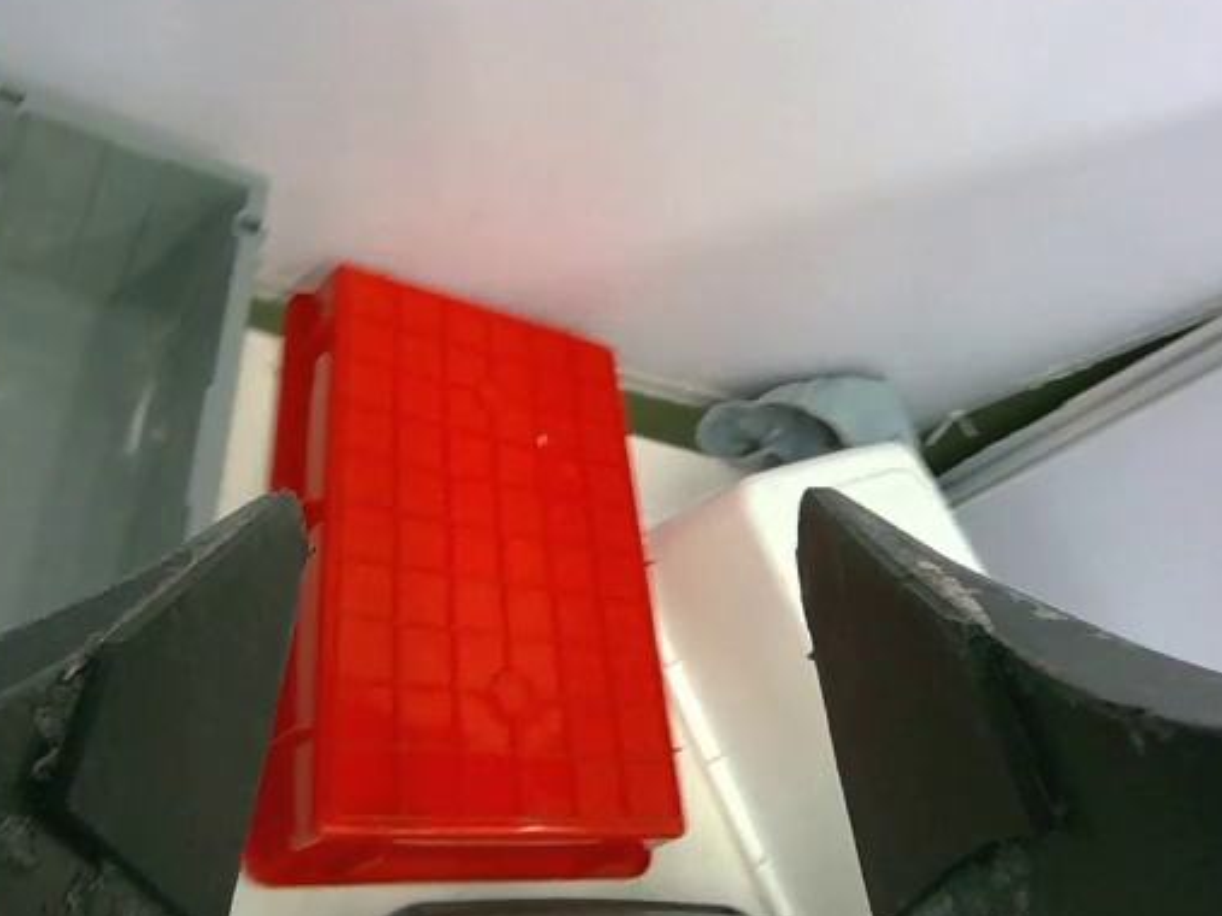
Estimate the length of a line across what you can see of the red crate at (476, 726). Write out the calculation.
Physical size ≈ 41.0 cm
Opposite edges: (463, 304), (463, 878)
Apparent size = 878 - 304 = 574 px
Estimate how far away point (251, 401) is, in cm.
69.2
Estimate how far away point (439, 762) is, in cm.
55.0
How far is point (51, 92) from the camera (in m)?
0.568
